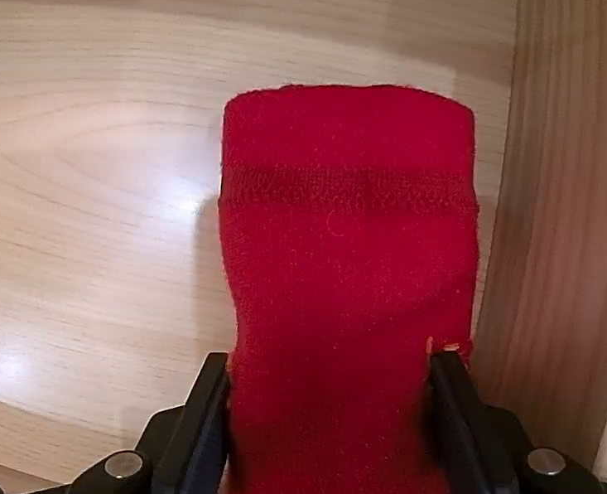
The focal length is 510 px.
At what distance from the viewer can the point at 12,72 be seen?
0.499ft

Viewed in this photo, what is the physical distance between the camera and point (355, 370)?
0.096 m

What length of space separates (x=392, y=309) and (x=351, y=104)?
4.0 cm

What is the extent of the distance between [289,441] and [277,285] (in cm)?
3.1

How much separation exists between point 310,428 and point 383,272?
3.4 cm

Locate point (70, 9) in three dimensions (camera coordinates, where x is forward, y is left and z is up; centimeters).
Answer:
(14.9, 8.1, 8.1)

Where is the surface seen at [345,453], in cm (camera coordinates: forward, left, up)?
(9.4, -0.8, -4.1)

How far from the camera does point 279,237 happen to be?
9.6cm

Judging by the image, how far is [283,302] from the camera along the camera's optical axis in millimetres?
96

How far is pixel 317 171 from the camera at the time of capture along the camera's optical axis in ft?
0.312

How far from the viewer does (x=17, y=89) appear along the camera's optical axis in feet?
0.502

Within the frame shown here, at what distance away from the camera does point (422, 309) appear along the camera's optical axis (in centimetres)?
9.6

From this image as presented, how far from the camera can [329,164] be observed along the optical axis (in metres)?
0.095

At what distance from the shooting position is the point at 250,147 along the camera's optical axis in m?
0.096

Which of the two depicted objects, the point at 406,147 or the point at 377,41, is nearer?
the point at 406,147

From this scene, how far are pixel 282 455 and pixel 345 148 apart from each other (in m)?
0.061

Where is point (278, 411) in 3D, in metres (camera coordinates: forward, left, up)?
(0.096, 0.005, -0.032)

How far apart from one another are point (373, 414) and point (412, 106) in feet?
0.197
